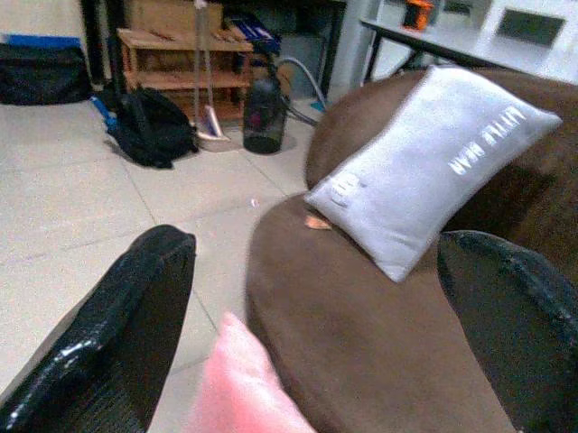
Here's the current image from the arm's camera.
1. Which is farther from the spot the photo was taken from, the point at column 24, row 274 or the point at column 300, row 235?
The point at column 24, row 274.
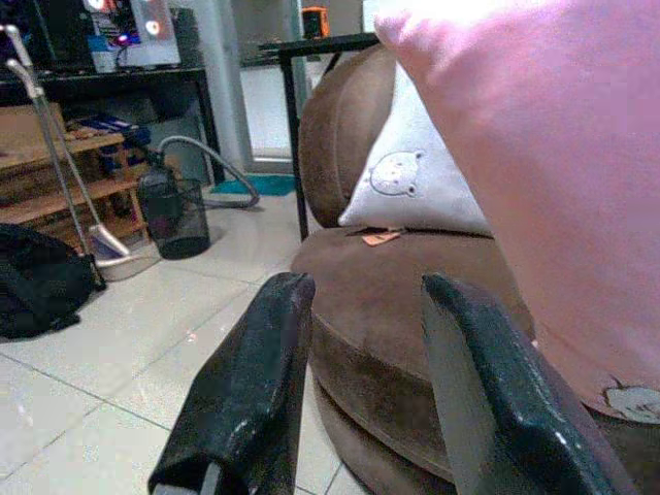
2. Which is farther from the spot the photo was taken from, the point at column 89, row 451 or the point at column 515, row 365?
The point at column 89, row 451.
